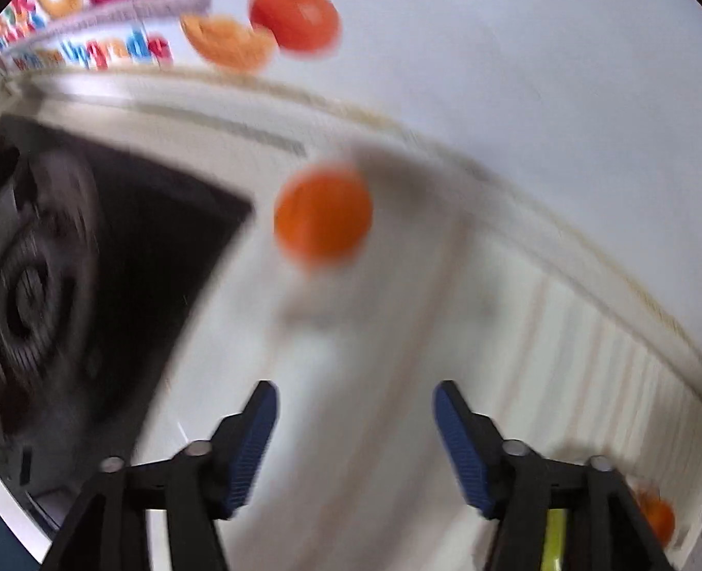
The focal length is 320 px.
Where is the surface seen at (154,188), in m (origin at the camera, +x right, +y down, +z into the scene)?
(-0.167, -0.085, 0.222)

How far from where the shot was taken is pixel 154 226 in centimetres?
21.4

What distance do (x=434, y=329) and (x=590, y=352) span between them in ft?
0.54

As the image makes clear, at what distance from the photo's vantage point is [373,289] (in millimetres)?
219

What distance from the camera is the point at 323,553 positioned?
167mm

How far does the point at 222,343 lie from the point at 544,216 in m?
0.28

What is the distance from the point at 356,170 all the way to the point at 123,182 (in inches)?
8.30

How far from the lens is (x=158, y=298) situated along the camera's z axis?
20.2 centimetres

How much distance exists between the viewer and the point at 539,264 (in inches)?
9.38

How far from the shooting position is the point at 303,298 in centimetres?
21.3

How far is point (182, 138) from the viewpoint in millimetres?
238

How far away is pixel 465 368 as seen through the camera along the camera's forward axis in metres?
0.21

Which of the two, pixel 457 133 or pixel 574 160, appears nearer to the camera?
pixel 574 160

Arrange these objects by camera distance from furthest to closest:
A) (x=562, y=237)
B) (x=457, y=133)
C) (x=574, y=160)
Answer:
(x=562, y=237) → (x=457, y=133) → (x=574, y=160)

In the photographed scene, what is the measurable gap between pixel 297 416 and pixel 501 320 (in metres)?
0.17

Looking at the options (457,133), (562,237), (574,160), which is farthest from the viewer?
(562,237)

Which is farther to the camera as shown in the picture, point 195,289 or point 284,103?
point 284,103

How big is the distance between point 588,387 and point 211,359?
314mm

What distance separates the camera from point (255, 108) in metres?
0.25

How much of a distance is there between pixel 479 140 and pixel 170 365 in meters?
0.28

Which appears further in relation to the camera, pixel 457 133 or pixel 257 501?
pixel 457 133

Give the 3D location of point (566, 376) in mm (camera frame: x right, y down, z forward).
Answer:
(185, 75, 216)

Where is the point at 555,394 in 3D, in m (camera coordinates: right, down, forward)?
(0.171, 0.088, 0.212)
